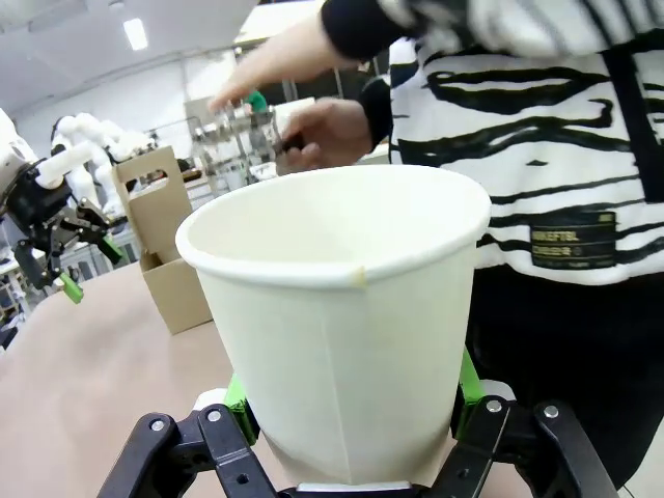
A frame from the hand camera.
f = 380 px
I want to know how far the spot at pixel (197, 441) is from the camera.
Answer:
The spot at pixel (197, 441) appears at a camera distance of 3.8 in.
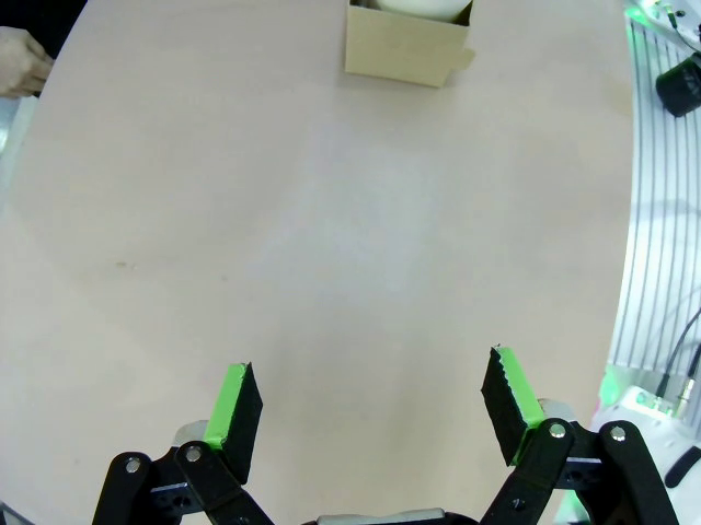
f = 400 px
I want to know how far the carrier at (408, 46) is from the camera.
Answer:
The carrier at (408, 46) appears at a camera distance of 10.0 in.
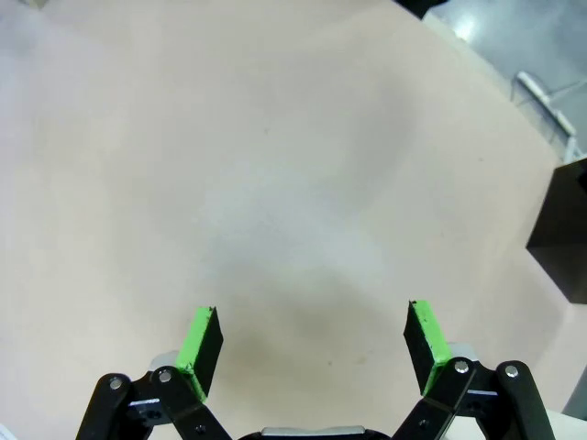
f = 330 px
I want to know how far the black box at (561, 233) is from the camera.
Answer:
The black box at (561, 233) appears at a camera distance of 9.3 in.
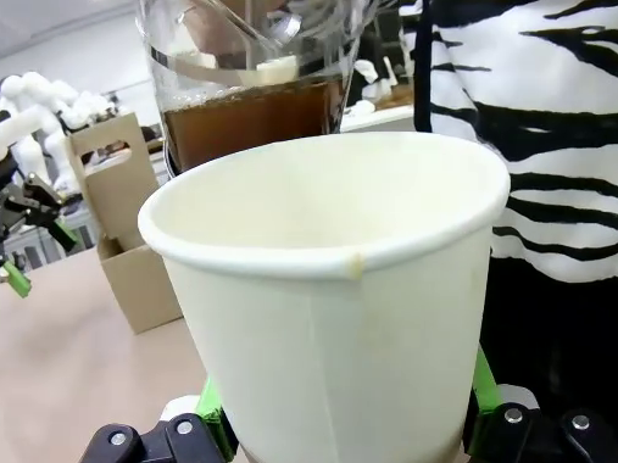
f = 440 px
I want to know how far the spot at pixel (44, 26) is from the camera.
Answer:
The spot at pixel (44, 26) appears at a camera distance of 173.3 in.
